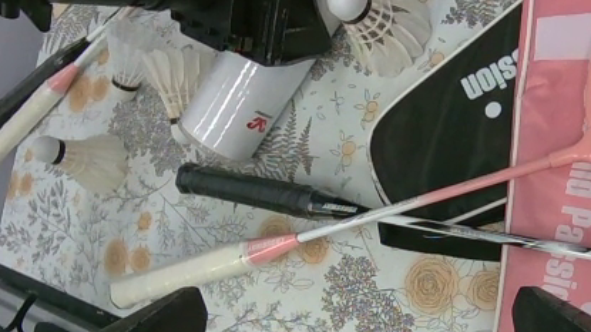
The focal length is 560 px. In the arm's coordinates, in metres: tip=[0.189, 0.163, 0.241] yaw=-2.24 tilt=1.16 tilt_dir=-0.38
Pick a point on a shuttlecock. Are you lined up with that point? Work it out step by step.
Shuttlecock: pixel (389, 26)
Going straight down, the gripper lands at: (558, 324)
Offset right in the image ≈ -0.092 m
Offset up in the image ≈ 0.205 m
Image right, in the arm's axes = (cos(yaw), sin(yaw)) = (cos(-2.24), sin(-2.24)) = (-0.620, -0.784)
Image up, in the arm's axes = (-sin(yaw), cos(yaw)) = (0.784, -0.620)
Move = offset right × image right + offset up × image up = -0.092 × (-0.620, -0.784) + 0.205 × (0.784, -0.620) = (0.218, -0.055) m
New position = tip + move = (0.189, 0.163) + (0.218, -0.055) = (0.407, 0.108) m
Distance to move = √(0.218² + (-0.055)²) = 0.225 m
Lined up (within 0.02 m)? 0.225 ≥ 0.02, so no
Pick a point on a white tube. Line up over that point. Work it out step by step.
White tube: pixel (244, 97)
Going straight down, the gripper lands at: (558, 324)
Offset right in the image ≈ -0.214 m
Offset up in the image ≈ 0.177 m
Image right, in the arm's axes = (cos(yaw), sin(yaw)) = (cos(-2.24), sin(-2.24)) = (-0.620, -0.784)
Image up, in the arm's axes = (-sin(yaw), cos(yaw)) = (0.784, -0.620)
Move = offset right × image right + offset up × image up = -0.214 × (-0.620, -0.784) + 0.177 × (0.784, -0.620) = (0.271, 0.058) m
New position = tip + move = (0.189, 0.163) + (0.271, 0.058) = (0.460, 0.221) m
Distance to move = √(0.271² + 0.058²) = 0.277 m
Lined up before the move (within 0.02 m)? 0.277 ≥ 0.02, so no
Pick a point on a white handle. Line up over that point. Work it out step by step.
White handle: pixel (228, 261)
Going straight down, the gripper lands at: (558, 324)
Offset right in the image ≈ -0.237 m
Offset up in the image ≈ 0.053 m
Image right, in the arm's axes = (cos(yaw), sin(yaw)) = (cos(-2.24), sin(-2.24)) = (-0.620, -0.784)
Image up, in the arm's axes = (-sin(yaw), cos(yaw)) = (0.784, -0.620)
Move = offset right × image right + offset up × image up = -0.237 × (-0.620, -0.784) + 0.053 × (0.784, -0.620) = (0.188, 0.153) m
New position = tip + move = (0.189, 0.163) + (0.188, 0.153) = (0.377, 0.316) m
Distance to move = √(0.188² + 0.153²) = 0.242 m
Lined up before the move (within 0.02 m)? 0.242 ≥ 0.02, so no
